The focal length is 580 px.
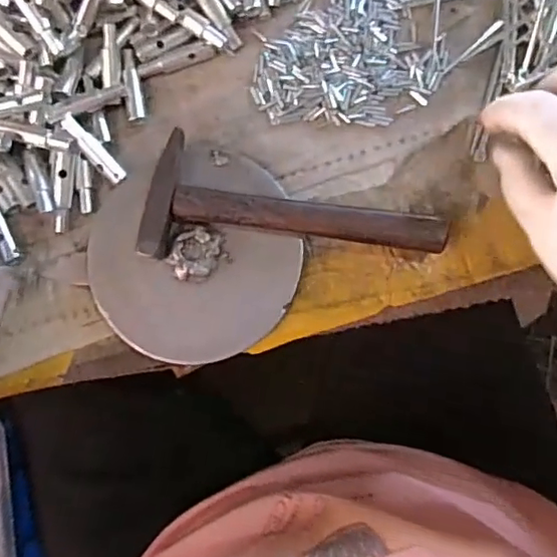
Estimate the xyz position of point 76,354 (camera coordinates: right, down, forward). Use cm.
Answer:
(-12.3, 4.5, 35.8)

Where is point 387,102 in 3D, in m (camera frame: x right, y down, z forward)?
(0.068, -0.110, 0.356)

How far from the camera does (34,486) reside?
0.534 metres

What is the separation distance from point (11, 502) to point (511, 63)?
20.74 inches

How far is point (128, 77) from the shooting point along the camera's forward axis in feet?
1.171

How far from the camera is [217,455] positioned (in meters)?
0.540

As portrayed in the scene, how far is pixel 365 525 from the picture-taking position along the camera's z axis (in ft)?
1.053

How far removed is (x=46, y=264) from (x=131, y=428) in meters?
0.223

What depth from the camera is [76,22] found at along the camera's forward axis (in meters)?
0.341

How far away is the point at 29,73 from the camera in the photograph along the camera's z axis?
1.141 ft

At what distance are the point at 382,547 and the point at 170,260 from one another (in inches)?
7.30

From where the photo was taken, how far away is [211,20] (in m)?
0.353

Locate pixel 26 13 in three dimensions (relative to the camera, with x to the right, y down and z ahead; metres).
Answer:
(-0.155, -0.163, 0.336)

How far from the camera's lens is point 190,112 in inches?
14.25

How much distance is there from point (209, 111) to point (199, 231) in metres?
0.080

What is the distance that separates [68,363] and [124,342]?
0.037 meters

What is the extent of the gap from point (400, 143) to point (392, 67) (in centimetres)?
4.9

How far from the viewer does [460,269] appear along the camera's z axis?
1.138 feet
